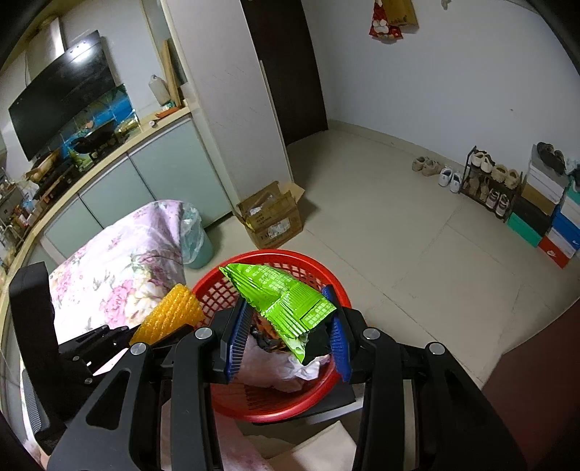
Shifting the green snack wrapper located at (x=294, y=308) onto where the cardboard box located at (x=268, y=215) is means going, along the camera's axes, 9.2 cm to the left, 13.8 cm up and 94.6 cm forward.
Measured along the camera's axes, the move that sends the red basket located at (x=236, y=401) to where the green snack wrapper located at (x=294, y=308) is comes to 6.0 cm to the right, 15.2 cm up and 10.2 cm back.
